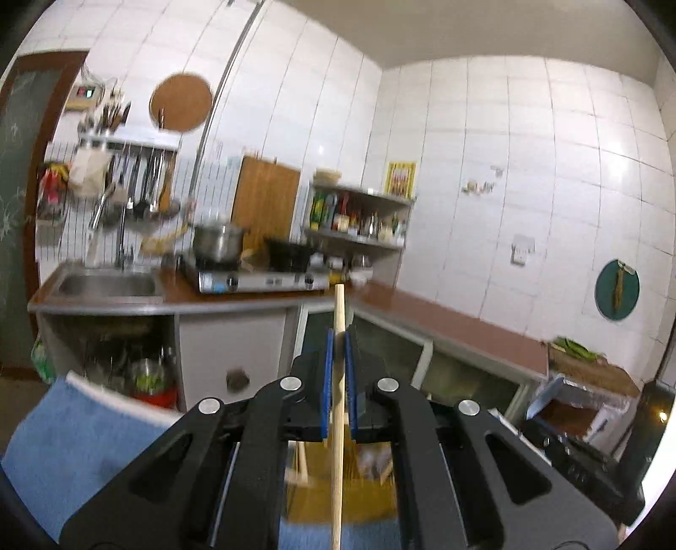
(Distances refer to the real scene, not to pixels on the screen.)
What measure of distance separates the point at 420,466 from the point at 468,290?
168.0cm

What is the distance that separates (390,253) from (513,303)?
3.144 feet

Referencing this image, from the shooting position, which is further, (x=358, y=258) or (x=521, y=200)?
(x=358, y=258)

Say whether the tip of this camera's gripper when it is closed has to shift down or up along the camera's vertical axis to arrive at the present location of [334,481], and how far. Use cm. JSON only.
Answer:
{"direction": "down", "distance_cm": 6.2}

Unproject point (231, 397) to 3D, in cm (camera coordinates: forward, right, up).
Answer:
(112.8, -53.4, -64.2)

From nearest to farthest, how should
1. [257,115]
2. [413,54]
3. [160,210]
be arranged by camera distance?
1. [160,210]
2. [257,115]
3. [413,54]

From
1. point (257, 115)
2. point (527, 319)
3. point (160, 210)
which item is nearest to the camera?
point (160, 210)

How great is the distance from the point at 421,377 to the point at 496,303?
705mm

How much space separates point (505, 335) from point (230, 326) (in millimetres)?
1388

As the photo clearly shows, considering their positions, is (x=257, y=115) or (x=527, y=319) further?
(x=257, y=115)

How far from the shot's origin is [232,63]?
3.588 feet

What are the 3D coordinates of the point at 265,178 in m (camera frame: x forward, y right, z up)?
(1.505, -0.442, 0.565)

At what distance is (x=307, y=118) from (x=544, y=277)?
184.8cm

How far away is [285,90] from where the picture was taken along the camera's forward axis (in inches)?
55.77

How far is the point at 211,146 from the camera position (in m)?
1.220

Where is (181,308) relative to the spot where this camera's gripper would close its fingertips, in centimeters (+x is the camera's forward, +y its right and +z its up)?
(67.5, -55.4, -10.2)

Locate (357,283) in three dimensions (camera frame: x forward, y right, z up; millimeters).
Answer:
(1765, 135, -90)

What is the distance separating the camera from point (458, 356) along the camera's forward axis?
0.996 metres

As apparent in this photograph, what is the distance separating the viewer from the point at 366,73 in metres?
1.846

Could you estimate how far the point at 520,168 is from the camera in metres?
1.249

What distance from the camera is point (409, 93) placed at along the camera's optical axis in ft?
5.844

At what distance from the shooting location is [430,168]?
5.573 ft

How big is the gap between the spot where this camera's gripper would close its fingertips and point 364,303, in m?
1.250

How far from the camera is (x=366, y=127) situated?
2024 mm

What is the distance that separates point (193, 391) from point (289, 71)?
1.965 metres

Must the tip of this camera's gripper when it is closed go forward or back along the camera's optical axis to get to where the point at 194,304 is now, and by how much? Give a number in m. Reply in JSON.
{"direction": "forward", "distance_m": 0.708}

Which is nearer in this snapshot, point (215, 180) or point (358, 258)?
point (215, 180)
